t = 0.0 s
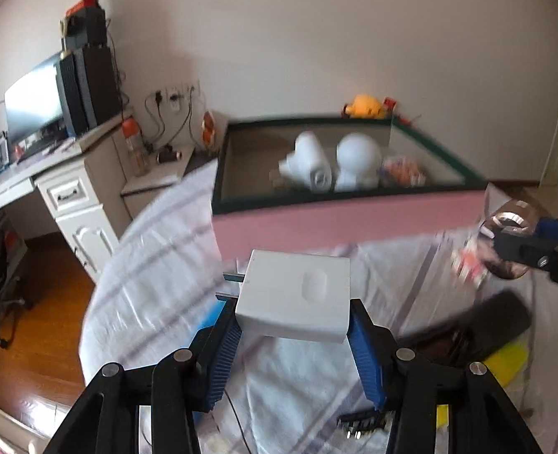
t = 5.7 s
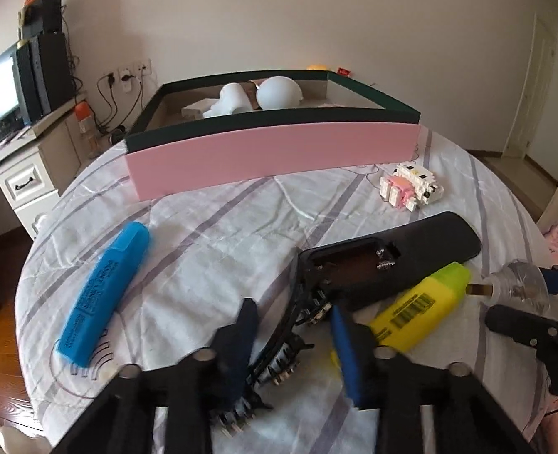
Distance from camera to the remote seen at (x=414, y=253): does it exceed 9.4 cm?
yes
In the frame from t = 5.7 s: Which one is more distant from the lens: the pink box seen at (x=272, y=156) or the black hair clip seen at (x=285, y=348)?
the pink box
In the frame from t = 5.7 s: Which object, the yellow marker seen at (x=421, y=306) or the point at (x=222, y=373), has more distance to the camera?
the yellow marker seen at (x=421, y=306)
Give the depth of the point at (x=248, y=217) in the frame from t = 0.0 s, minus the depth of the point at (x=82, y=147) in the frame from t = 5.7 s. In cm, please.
-65.1 cm
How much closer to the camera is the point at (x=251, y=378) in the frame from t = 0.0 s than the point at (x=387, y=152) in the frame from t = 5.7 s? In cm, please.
10.1 cm
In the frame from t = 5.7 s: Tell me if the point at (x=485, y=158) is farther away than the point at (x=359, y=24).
yes
